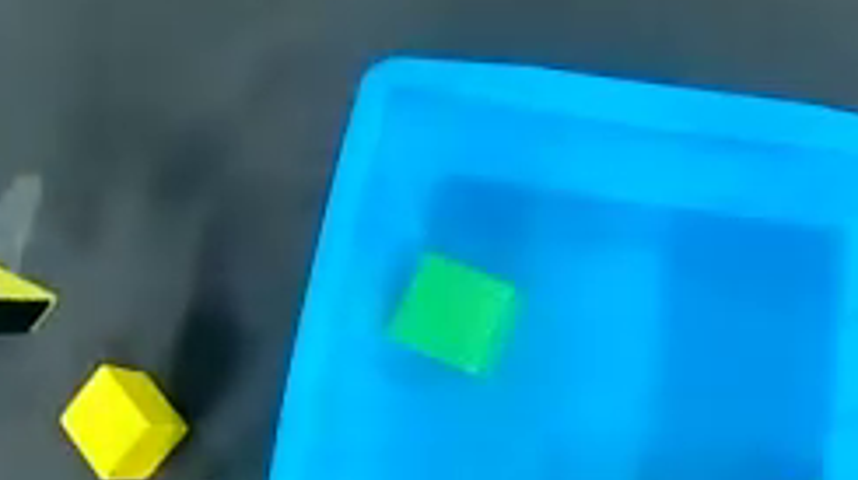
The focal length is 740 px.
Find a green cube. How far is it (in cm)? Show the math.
Position in the image: (457, 310)
Opposite edges: (407, 289), (504, 338)
Size in the image = sqrt((504 - 407)^2 + (338 - 289)^2) = 109 px
Physical size ≈ 3.3 cm
Distance from the camera = focal length * physical size / size in the image = 740 * 3.3 / 109 = 22.4 cm
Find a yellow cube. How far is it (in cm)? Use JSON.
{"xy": [124, 422], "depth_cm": 22.5}
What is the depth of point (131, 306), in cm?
26.8
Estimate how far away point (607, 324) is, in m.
0.247
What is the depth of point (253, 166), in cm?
27.7
